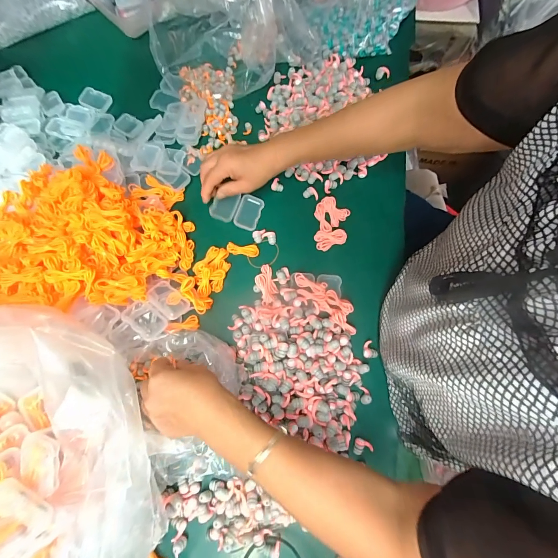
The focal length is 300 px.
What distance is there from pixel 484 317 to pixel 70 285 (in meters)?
0.436

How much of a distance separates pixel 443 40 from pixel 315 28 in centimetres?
37.9

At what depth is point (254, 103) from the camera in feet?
1.817

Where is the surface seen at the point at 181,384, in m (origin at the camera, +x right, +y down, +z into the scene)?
(-0.099, 0.107, 0.305)

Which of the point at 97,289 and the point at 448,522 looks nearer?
the point at 448,522

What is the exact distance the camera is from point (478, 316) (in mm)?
234

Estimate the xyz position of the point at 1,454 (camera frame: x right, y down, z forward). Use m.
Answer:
(-0.275, 0.173, 0.296)

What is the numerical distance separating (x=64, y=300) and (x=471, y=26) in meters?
0.984

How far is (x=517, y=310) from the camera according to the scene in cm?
20.7

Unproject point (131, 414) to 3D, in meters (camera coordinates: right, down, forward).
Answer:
(-0.154, 0.141, 0.311)

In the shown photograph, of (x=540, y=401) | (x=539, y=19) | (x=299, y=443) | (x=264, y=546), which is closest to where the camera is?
(x=540, y=401)

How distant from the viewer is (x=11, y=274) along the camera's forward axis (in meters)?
0.356

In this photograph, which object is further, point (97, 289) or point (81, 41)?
point (81, 41)

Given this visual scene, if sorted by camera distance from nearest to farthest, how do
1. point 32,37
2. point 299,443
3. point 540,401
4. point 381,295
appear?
point 540,401
point 299,443
point 381,295
point 32,37

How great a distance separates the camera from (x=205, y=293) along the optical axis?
0.449 meters

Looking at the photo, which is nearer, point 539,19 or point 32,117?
point 32,117

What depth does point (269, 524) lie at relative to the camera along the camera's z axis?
37.6 centimetres

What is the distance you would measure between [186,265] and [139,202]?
13.0 cm

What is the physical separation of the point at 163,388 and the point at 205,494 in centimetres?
17.6

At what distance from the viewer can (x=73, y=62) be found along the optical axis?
25.86 inches

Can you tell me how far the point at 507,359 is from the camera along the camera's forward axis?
204 millimetres

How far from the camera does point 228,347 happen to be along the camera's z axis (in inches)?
16.65

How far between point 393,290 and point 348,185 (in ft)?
0.669
